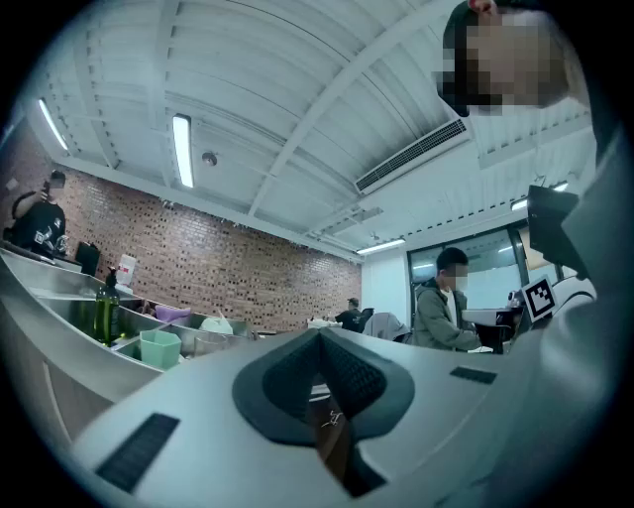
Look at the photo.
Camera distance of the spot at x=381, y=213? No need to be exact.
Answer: I'd say 3.01 m.
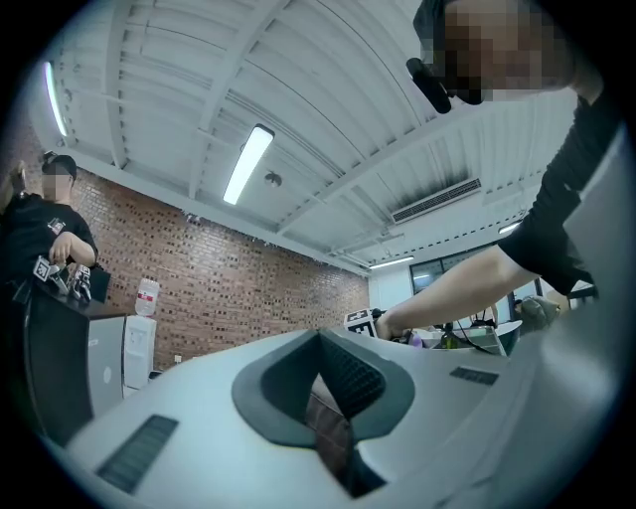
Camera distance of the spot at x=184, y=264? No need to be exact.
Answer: I'd say 2.15 m.
